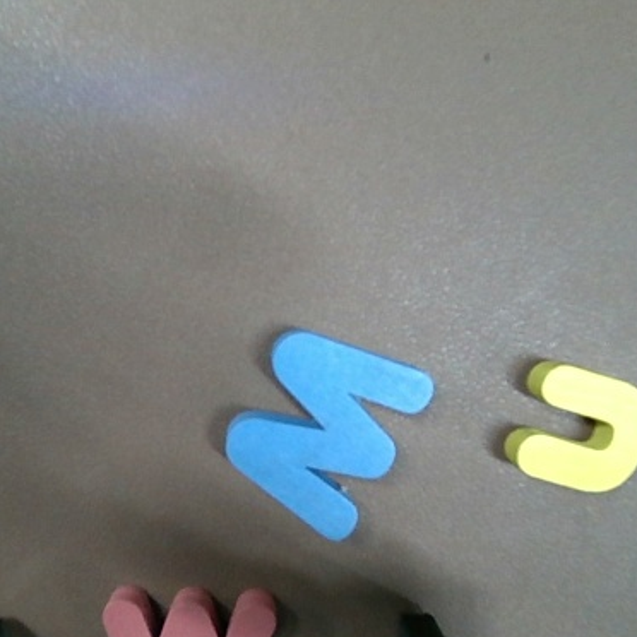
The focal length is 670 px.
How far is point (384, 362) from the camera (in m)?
0.13
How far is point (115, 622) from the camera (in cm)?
13.8
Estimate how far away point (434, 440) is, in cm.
13.9
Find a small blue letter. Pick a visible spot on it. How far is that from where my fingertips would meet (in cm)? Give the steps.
Where the fingertips would meet: at (205, 625), depth: about 16.4 cm
Small blue letter: at (288, 454), depth: about 13.3 cm
Ahead = object depth - fingertip depth = 13.3 - 16.4 = -3.1 cm
Right of the fingertips: about 1.9 cm
Down from the fingertips: about -4.6 cm
Total distance = sqrt(ahead^2 + right^2 + down^2) = sqrt((-3.1)^2 + 1.9^2 + (-4.6)^2) = 5.9 cm
